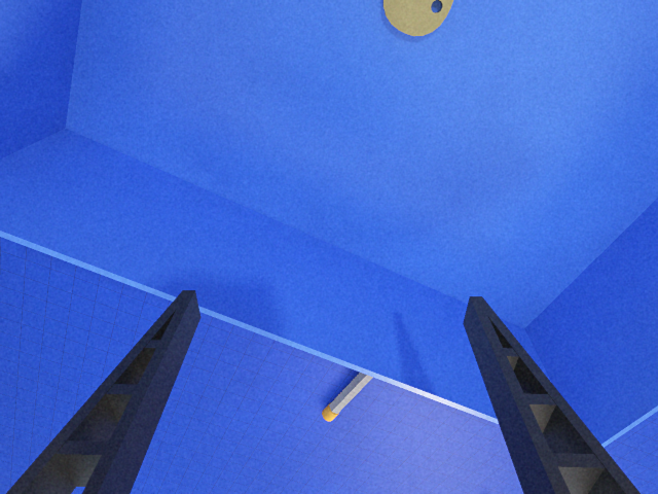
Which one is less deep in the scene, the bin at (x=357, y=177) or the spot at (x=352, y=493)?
the bin at (x=357, y=177)
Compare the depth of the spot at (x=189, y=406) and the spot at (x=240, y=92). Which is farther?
the spot at (x=189, y=406)
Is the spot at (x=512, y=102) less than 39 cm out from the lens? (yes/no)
yes
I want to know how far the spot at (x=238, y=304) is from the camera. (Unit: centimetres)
~14.2 cm
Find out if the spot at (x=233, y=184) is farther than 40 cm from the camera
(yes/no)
no
